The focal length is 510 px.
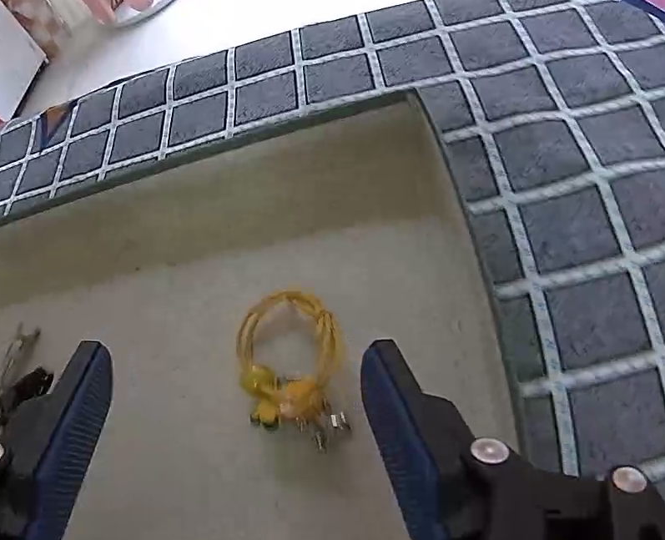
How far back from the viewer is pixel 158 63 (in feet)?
4.349

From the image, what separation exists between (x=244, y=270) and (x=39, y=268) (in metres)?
0.126

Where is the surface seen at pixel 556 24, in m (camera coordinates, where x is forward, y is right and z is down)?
(0.242, 0.131, -0.129)

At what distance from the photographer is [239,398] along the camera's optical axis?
19.3 cm

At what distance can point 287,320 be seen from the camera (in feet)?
0.670

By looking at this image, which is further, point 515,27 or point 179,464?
point 515,27

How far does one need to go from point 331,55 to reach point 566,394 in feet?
0.709

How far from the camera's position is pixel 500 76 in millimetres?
236

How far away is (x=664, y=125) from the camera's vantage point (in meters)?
0.197

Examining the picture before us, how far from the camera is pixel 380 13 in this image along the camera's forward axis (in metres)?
0.282

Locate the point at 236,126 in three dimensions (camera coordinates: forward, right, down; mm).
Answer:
(270, -52, -79)

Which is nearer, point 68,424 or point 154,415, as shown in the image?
point 68,424

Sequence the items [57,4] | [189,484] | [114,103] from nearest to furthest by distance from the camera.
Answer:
1. [189,484]
2. [114,103]
3. [57,4]

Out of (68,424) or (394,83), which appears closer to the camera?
(68,424)

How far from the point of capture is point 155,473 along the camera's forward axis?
0.184 m

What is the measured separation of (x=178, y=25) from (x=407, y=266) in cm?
150.0

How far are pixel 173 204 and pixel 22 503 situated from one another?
182 millimetres

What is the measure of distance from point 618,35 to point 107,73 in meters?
1.524

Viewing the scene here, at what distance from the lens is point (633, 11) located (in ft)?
0.759

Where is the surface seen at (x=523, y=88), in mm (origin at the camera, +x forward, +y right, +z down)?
(229, 97, -85)

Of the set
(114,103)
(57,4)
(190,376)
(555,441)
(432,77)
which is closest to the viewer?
(555,441)

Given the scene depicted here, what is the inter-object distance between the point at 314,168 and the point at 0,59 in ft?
5.453

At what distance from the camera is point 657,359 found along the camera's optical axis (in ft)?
0.519
